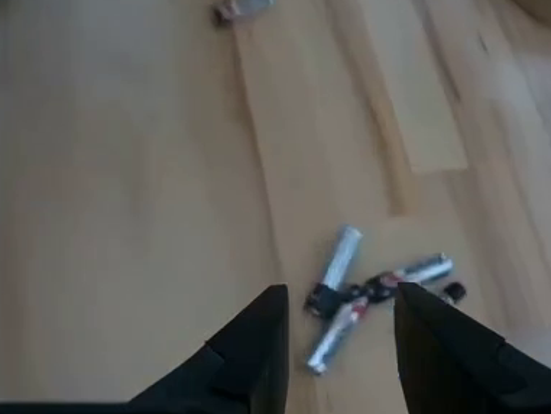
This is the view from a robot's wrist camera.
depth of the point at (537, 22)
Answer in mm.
369 millimetres

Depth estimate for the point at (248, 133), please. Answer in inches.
11.0 inches

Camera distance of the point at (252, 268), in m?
0.246 metres

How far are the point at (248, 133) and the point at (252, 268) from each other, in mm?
81 millimetres

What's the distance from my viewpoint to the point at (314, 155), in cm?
28.1 centimetres

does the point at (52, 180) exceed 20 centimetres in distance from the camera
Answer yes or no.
yes

